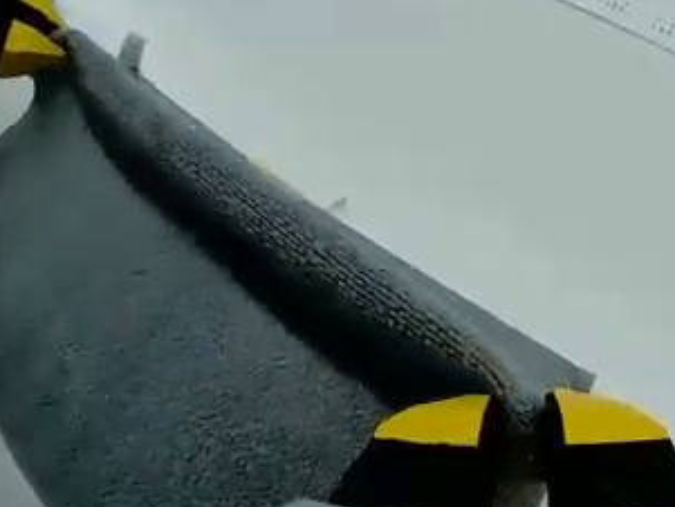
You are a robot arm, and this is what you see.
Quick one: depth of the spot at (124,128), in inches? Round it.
approx. 8 in

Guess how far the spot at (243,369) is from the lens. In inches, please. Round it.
approx. 7 in

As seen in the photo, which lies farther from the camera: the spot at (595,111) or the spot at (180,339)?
the spot at (595,111)

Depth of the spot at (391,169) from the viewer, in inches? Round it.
approx. 9 in

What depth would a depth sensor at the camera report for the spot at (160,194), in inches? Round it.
approx. 8 in

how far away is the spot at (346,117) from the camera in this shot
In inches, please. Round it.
approx. 9 in

